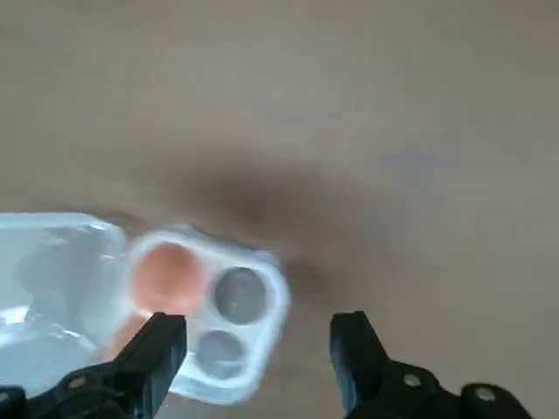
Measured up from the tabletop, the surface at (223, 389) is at 3.2 centimeters.
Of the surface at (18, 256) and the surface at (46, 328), the surface at (46, 328) is lower.
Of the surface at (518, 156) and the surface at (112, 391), the surface at (112, 391) is higher.
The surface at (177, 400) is 0.0 centimeters above the tabletop.
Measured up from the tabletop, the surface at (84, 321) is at 3.7 centimeters.
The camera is 23.2 centimeters above the tabletop.
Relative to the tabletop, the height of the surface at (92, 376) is 15.1 centimeters.
